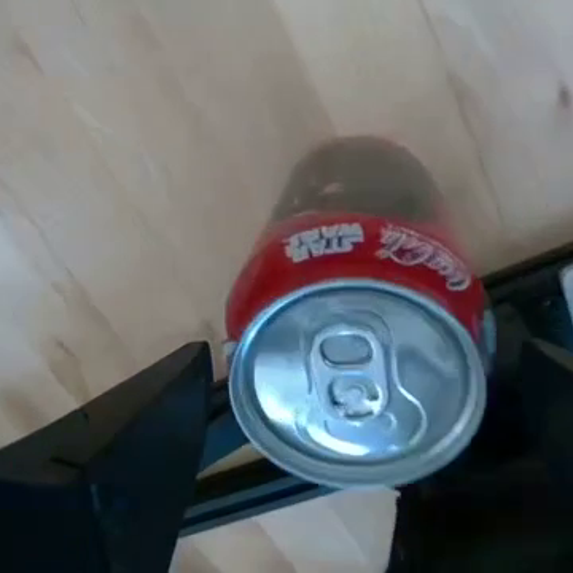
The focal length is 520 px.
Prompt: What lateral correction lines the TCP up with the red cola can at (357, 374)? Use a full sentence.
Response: The off-center distance of the red cola can at (357, 374) from the gripper centerline is 0.002 m left.

